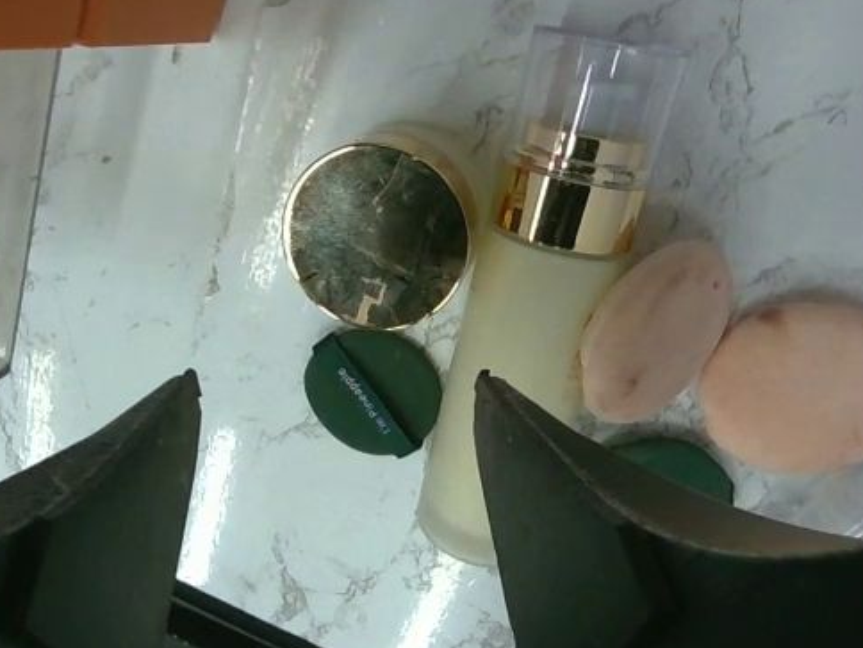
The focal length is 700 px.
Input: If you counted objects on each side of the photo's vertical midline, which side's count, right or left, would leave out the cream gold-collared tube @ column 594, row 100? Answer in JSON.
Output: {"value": "left"}
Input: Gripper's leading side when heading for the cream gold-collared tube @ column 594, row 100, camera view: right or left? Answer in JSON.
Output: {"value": "right"}
